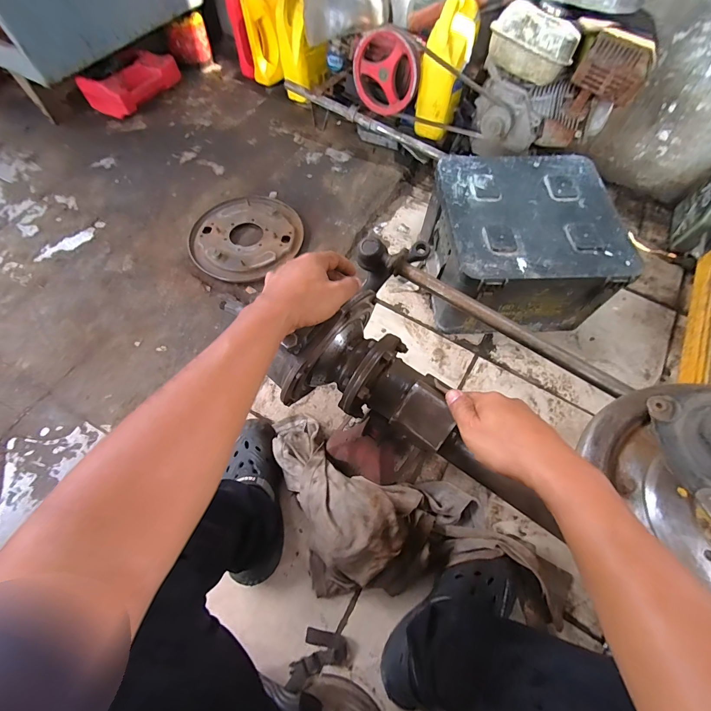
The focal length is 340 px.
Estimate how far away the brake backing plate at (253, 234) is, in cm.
94.9
